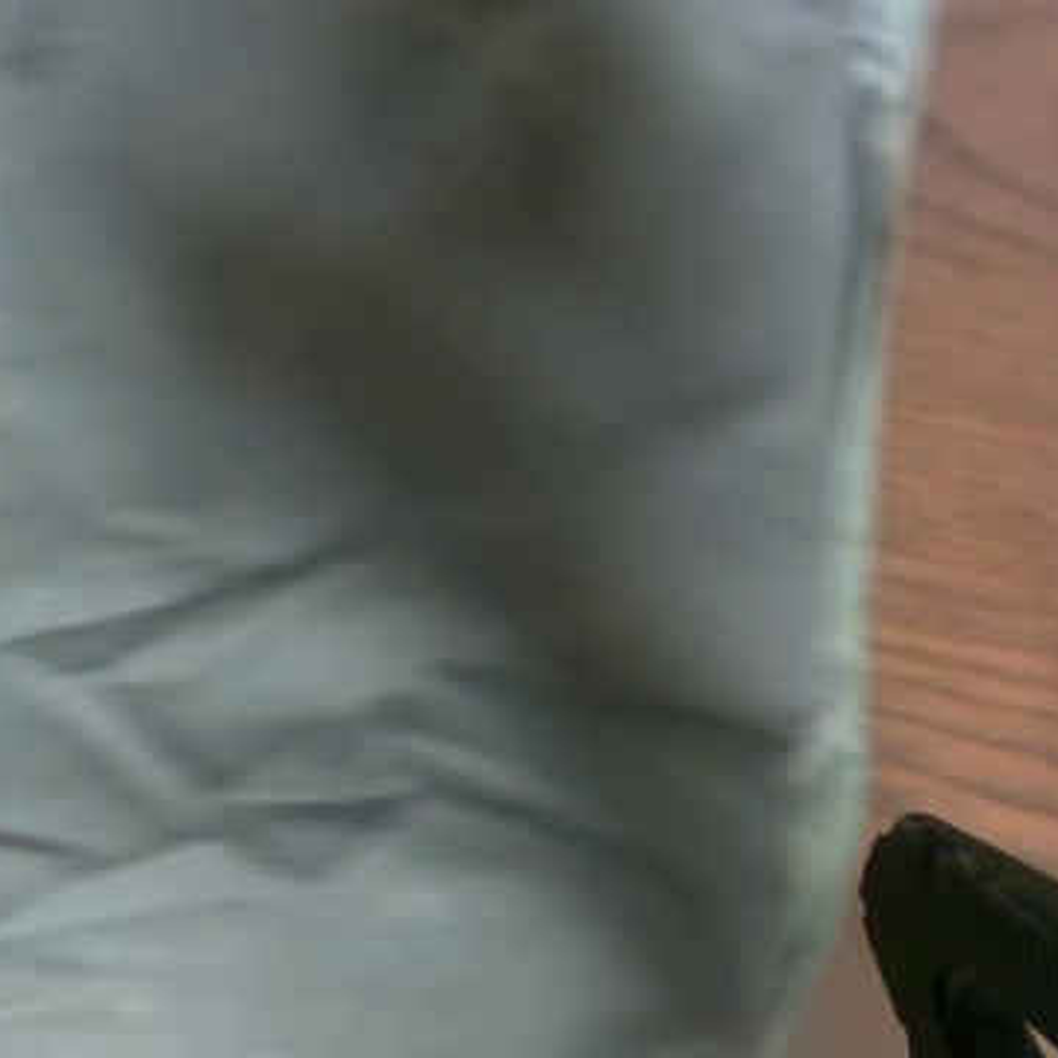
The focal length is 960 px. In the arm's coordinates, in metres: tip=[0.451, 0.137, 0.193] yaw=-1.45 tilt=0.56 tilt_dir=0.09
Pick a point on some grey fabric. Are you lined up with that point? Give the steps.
Grey fabric: at (330, 627)
Spot straight below the gripper: (403, 737)
Offset right in the image ≈ -0.017 m
Offset up in the image ≈ 0.024 m
Image right, in the arm's axes = (cos(yaw), sin(yaw)) = (cos(-1.45), sin(-1.45)) = (0.121, -0.993)
Image up, in the arm's axes = (-sin(yaw), cos(yaw)) = (0.993, 0.121)
Move = offset right * image right + offset up * image up = -0.017 * (0.121, -0.993) + 0.024 * (0.993, 0.121) = (0.022, 0.020) m
New position = tip + move = (0.451, 0.137) + (0.022, 0.020) = (0.473, 0.157) m
Distance to move = sqrt(0.022^2 + 0.020^2) = 0.030 m
Lined up (within 0.02 m)? 0.030 >= 0.02, so no
